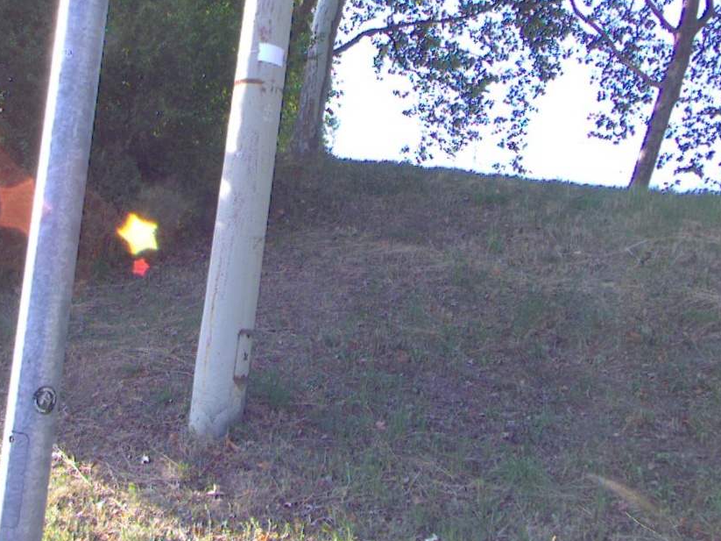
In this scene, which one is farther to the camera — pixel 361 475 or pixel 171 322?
pixel 171 322

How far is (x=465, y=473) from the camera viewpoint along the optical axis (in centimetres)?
524

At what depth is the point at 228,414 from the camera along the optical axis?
18.0ft

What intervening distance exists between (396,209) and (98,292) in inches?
175

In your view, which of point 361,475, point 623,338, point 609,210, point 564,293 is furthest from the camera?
point 609,210

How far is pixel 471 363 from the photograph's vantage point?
705cm

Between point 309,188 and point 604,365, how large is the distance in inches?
253

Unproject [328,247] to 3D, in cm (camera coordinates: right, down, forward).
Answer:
(-40, -25, 1030)

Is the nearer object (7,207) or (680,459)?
(680,459)

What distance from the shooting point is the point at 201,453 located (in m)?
5.34

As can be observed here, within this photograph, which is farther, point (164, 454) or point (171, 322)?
point (171, 322)

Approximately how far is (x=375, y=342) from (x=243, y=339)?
77.4 inches

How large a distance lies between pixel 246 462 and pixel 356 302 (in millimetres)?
3251

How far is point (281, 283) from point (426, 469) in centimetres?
408

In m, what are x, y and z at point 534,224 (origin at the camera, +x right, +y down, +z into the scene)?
(2.11, -0.53, 10.98)

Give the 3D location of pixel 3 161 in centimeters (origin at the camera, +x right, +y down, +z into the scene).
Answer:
(-379, -112, 895)

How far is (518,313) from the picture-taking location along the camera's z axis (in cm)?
810

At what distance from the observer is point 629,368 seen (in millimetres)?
7159

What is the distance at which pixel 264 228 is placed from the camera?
5708 mm

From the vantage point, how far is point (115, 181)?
9566 mm

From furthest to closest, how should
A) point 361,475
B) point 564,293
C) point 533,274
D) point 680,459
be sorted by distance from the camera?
point 533,274, point 564,293, point 680,459, point 361,475

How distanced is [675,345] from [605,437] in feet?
6.69

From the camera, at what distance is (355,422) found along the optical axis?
586 cm
